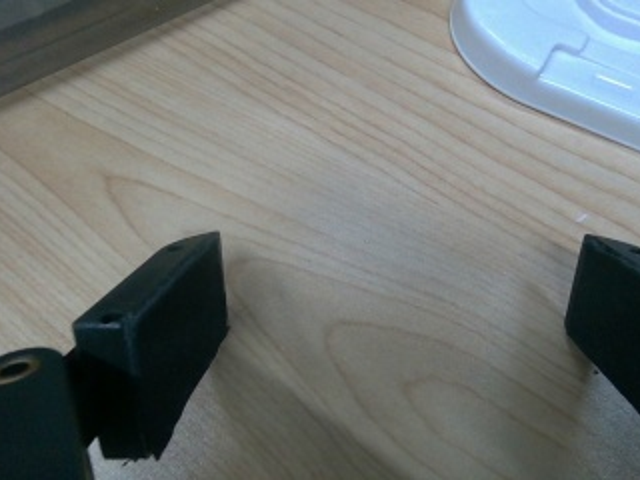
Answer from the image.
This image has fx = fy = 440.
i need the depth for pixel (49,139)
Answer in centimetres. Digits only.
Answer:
13.4
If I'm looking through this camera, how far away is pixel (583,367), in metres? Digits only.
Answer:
0.092
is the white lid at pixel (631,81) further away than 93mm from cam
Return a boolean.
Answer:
True
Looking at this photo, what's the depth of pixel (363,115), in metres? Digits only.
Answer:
0.130
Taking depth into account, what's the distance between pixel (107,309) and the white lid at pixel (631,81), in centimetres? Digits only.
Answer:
14.2
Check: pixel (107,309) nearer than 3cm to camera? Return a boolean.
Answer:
False
